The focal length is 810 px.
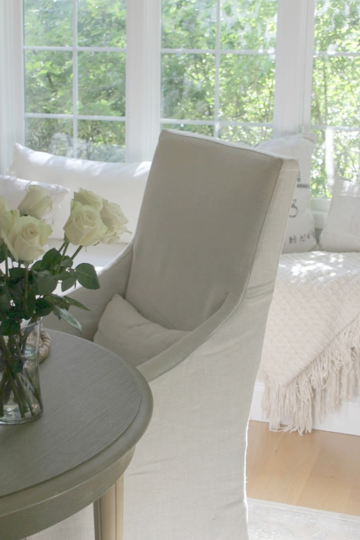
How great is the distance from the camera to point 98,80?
373 cm

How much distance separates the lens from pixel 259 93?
3.51m

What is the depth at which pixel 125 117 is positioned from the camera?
371cm

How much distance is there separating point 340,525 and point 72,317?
1379mm

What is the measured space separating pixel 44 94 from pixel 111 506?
2754 millimetres

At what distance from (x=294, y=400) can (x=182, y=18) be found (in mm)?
1749

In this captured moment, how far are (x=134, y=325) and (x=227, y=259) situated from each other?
311mm

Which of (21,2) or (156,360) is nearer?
(156,360)

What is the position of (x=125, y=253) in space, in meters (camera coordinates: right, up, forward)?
(-0.15, 0.04, 2.17)

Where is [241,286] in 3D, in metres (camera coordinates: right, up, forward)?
(0.13, -0.03, 1.73)

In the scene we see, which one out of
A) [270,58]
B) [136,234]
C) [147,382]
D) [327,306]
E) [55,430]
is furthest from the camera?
[270,58]

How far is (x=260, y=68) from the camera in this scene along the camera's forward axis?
3489 mm

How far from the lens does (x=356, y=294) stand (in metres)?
2.80

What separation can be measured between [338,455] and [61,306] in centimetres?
177

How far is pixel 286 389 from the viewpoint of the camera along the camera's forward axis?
287 centimetres

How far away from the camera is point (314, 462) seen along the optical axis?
2681 millimetres

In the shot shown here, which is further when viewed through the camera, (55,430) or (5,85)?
(5,85)

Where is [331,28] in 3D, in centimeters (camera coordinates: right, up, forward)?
(63, 101, 337)

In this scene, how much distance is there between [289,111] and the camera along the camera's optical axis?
3456 millimetres

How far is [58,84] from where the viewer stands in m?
3.79

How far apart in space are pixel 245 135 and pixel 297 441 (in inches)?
54.8

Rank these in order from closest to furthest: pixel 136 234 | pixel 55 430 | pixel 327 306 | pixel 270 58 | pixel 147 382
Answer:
pixel 55 430, pixel 147 382, pixel 136 234, pixel 327 306, pixel 270 58

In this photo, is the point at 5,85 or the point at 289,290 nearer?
the point at 289,290
